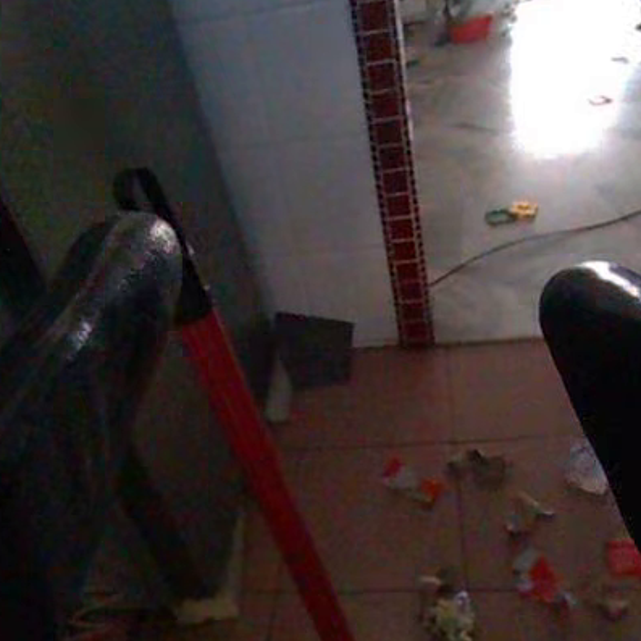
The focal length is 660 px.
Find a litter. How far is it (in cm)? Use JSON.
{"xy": [402, 480], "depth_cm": 112.0}
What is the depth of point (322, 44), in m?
1.125
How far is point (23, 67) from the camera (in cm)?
64.7
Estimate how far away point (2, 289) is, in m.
0.638
